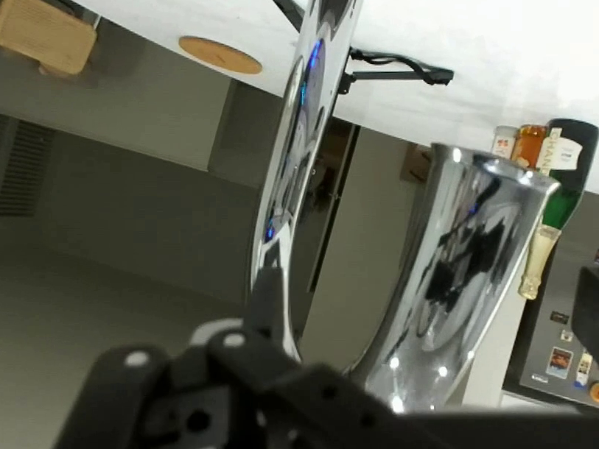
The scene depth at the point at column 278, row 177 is 375 mm.
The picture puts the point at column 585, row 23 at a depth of 589 mm.
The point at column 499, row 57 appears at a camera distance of 763 mm.
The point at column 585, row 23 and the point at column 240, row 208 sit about 6458 mm from each other.
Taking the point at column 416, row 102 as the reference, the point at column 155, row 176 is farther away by 6022 mm.
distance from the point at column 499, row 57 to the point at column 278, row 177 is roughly 533 mm
